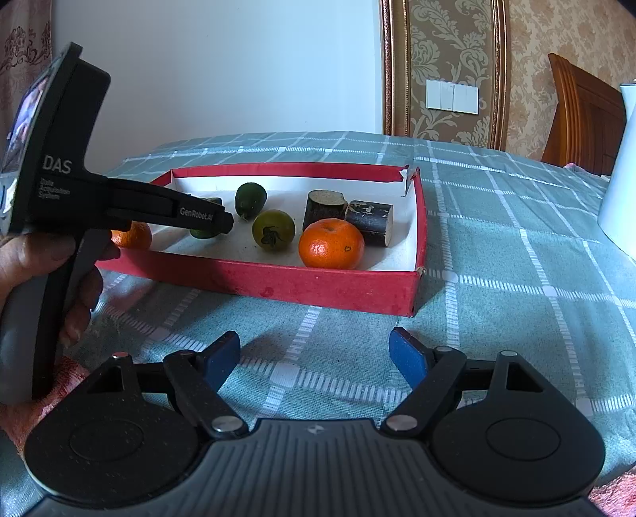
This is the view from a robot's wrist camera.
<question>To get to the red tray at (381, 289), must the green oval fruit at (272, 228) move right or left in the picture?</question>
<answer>Right.</answer>
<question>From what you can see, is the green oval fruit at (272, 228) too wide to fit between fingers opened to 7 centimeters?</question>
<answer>Nope.</answer>
